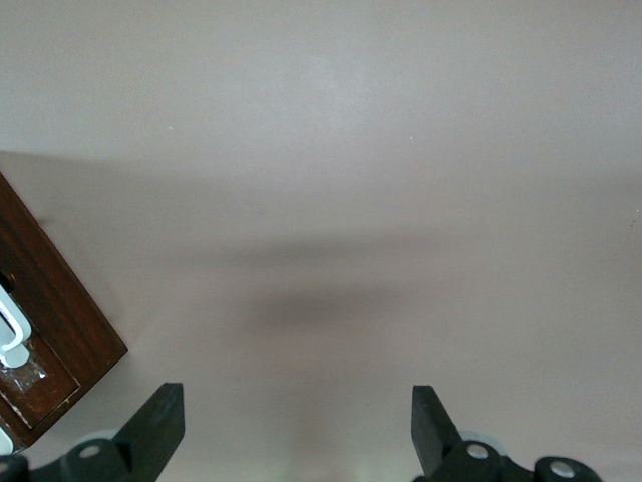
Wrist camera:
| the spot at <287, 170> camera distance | 55 cm |
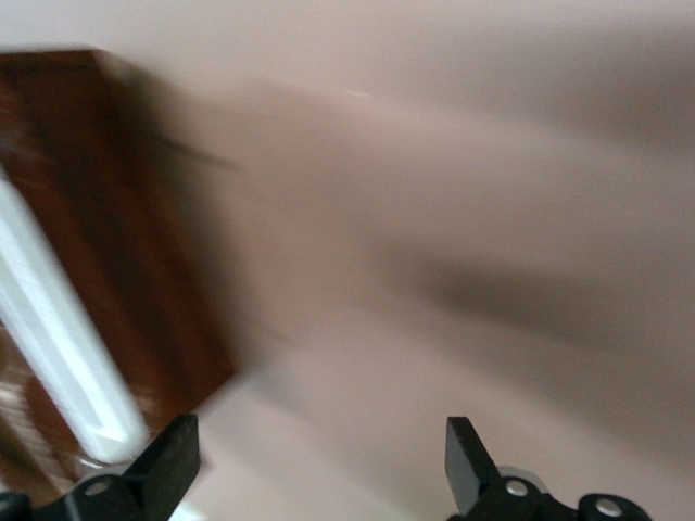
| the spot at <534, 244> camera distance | 24 cm |
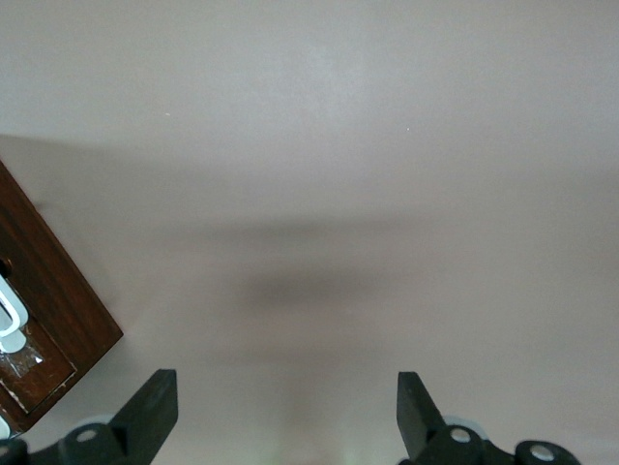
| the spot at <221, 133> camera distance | 53 cm |
